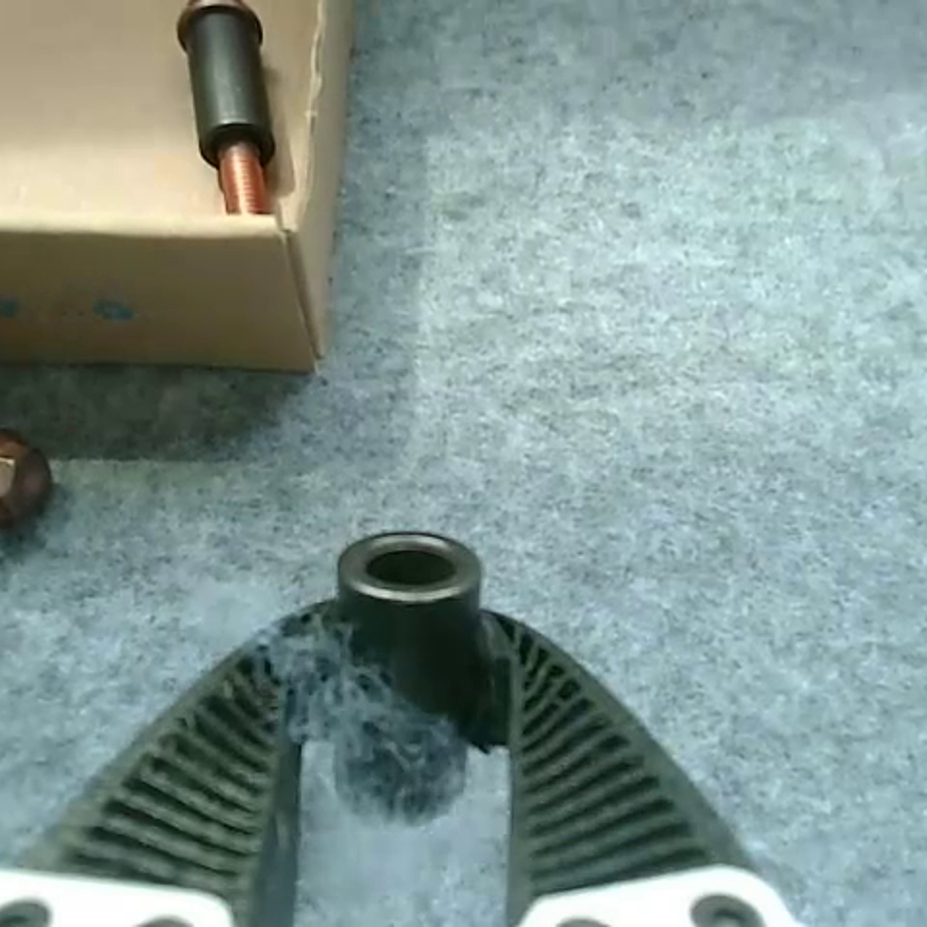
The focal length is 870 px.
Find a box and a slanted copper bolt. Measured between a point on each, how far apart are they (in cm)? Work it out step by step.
Box: at (22, 217), depth ~ 15.2 cm
Slanted copper bolt: at (221, 29), depth ~ 21.2 cm
Difference in the image plane ~ 6.5 cm
Depth difference = 21.2 - 15.2 = 6.0 cm
Straight-line distance = sqrt(difference in the image plane**2 + depth difference**2) = sqrt(6.5**2 + 6.0**2) = 8.8 cm
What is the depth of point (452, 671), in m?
0.107
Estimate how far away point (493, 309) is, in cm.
20.8
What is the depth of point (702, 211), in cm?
22.0
